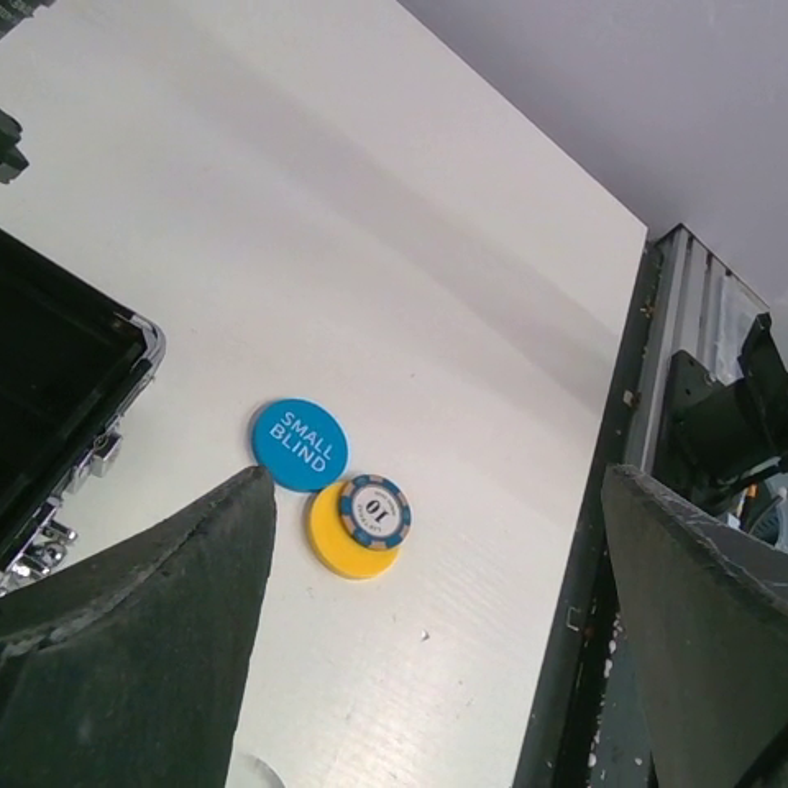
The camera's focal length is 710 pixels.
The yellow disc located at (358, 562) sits 20 centimetres from the gripper's fingertips.
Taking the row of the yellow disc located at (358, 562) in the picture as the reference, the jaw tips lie above it.
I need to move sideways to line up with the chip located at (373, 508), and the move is 4 centimetres to the left.
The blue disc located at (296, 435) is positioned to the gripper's left.
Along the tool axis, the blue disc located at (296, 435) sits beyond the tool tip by 13 centimetres.
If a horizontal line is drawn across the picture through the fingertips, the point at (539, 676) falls below it.
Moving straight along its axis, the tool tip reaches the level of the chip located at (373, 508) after 10 centimetres.
